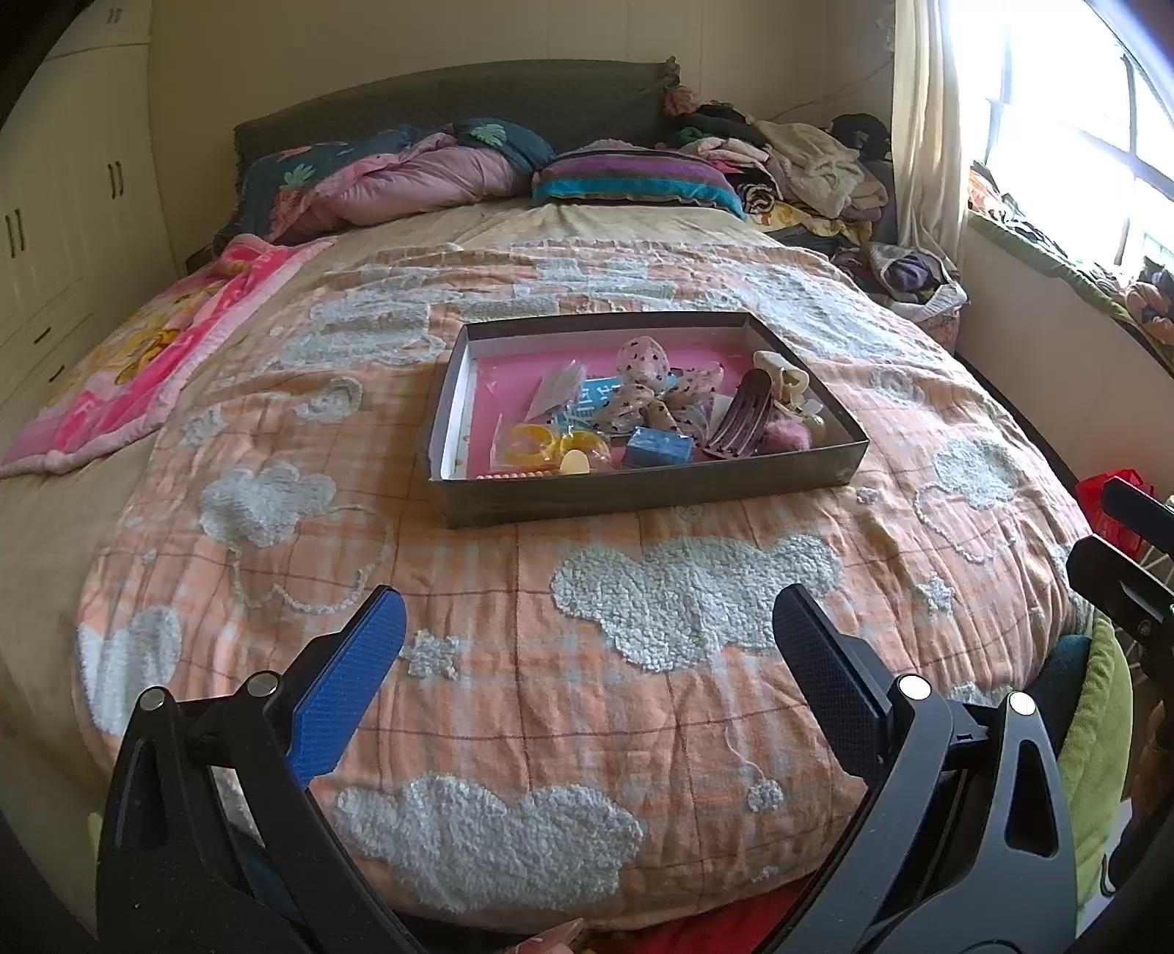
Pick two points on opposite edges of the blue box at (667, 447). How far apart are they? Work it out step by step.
True size ~ 4.4 cm
Opposite edges: (626, 447), (693, 447)
Size in the image = 693 - 626 = 67 px
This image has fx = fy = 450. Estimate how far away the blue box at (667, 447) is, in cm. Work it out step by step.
Depth = focal length * true size / size in the image = 450 * 4.4 / 67 = 29.6 cm
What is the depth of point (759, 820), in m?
0.16
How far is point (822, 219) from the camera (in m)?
1.44
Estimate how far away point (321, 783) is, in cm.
15.9
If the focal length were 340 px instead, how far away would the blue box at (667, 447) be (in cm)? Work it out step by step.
Depth = focal length * true size / size in the image = 340 * 4.4 / 67 = 22.3 cm
